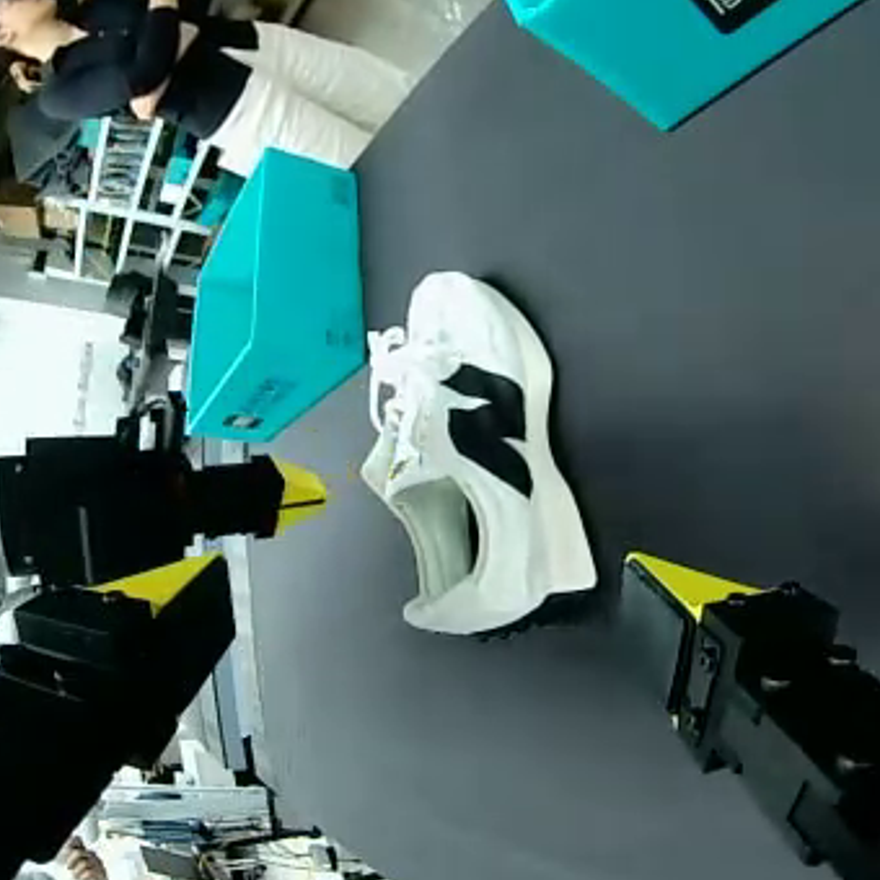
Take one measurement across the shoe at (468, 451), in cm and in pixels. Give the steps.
True span ≈ 13.1 cm
Edge pixels: (363, 474), (547, 434)
Span in the image = √((547 - 363)² + (474 - 434)²) = 188 px
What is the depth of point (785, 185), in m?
0.255
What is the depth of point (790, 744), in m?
0.040
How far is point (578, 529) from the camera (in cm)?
34.1
